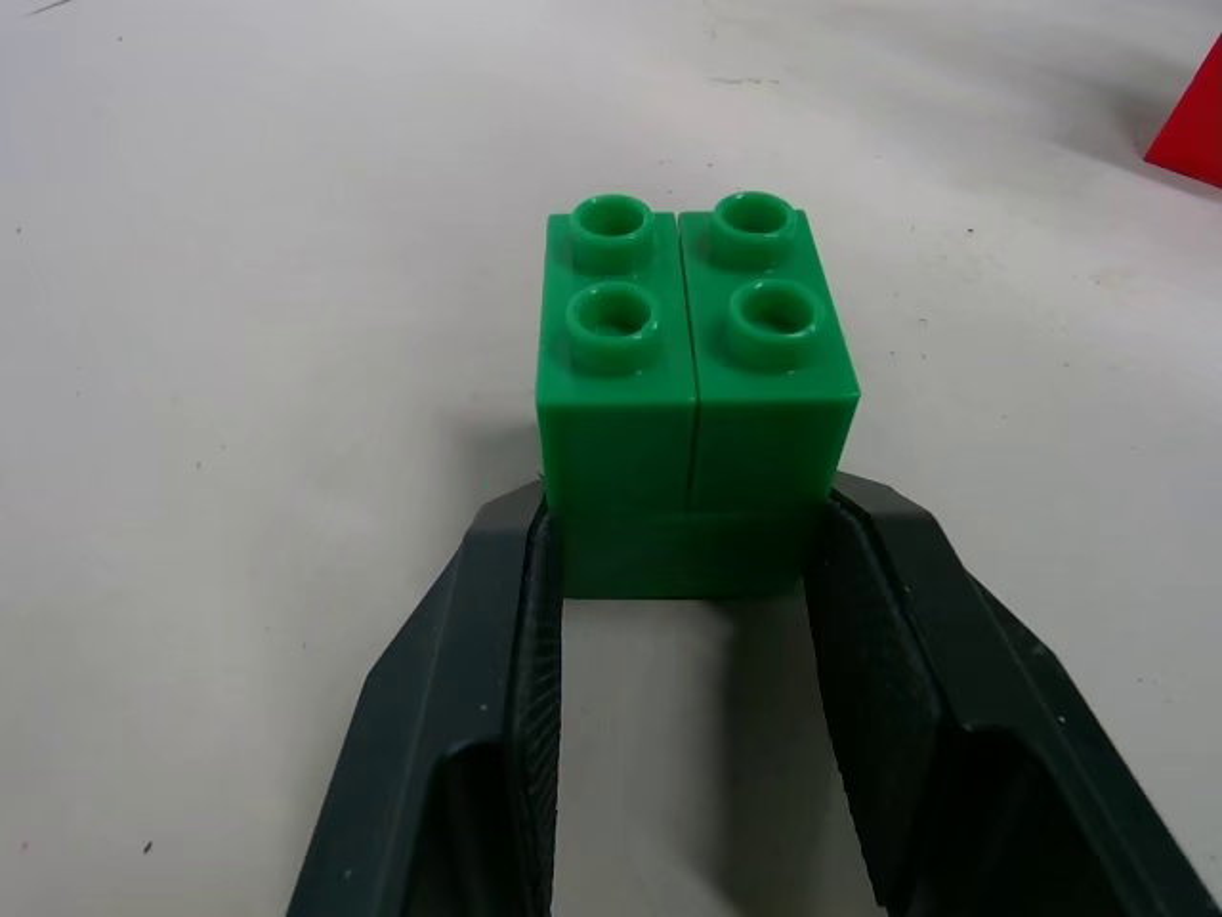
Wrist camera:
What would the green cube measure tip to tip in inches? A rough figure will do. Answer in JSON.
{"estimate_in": 2}
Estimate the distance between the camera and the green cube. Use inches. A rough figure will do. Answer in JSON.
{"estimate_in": 3}
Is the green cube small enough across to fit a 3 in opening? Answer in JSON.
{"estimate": true}
